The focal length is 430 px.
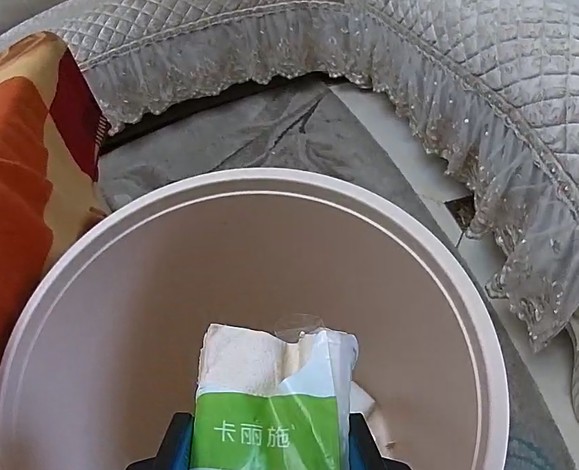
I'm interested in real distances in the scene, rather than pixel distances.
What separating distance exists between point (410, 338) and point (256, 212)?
0.119 meters

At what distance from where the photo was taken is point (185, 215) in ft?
0.838

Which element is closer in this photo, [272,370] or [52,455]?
[272,370]

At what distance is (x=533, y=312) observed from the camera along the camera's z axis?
48.6 centimetres

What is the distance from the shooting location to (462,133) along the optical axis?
613 millimetres

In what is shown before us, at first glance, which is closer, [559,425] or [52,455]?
[52,455]

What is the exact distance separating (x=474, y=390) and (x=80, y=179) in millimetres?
402

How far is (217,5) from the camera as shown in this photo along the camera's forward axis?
0.903m

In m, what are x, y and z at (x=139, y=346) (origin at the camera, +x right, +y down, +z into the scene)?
(-0.111, 0.081, 0.295)

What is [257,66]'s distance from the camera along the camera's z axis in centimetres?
103.6

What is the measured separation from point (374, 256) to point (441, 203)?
60.8cm

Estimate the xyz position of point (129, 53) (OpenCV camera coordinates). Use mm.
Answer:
(-371, -456, 917)

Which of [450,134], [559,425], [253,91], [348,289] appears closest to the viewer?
[348,289]

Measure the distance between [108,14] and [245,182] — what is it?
0.920 metres

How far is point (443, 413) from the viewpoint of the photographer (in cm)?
20.4

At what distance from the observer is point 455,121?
0.629 meters

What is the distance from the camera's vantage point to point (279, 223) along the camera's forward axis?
259 mm

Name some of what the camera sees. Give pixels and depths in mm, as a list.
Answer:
- sofa (499, 14): 479 mm
- grey rug (258, 132): 1022 mm
- tissue pack (269, 450): 93 mm
- bin (37, 381): 208 mm
